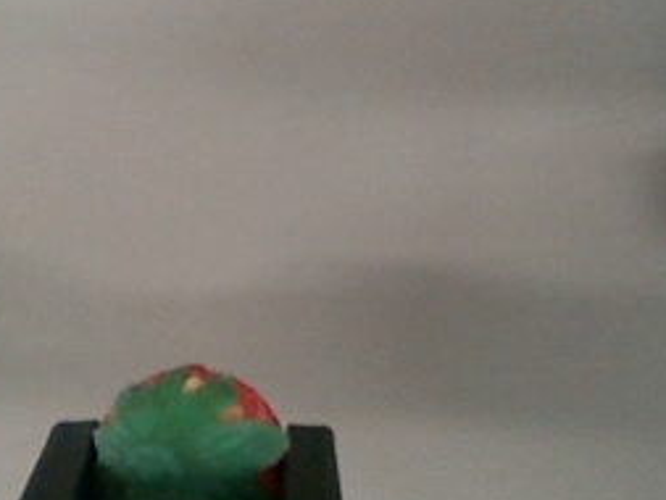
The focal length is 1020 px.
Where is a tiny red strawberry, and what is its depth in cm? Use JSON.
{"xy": [188, 475], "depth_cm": 13.7}
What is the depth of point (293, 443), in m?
0.149
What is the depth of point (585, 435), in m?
0.247
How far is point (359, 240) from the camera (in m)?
0.238
